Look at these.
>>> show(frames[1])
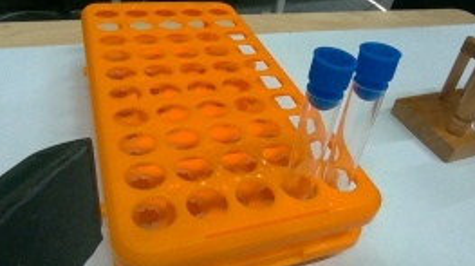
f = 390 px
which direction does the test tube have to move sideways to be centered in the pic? left
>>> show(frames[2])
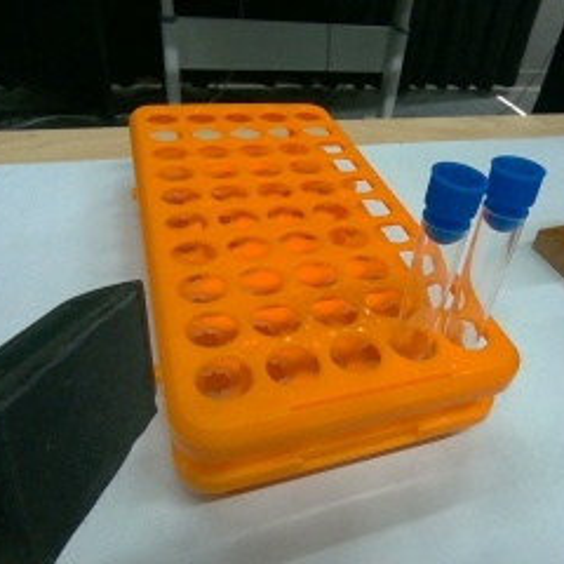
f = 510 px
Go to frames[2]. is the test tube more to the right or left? right
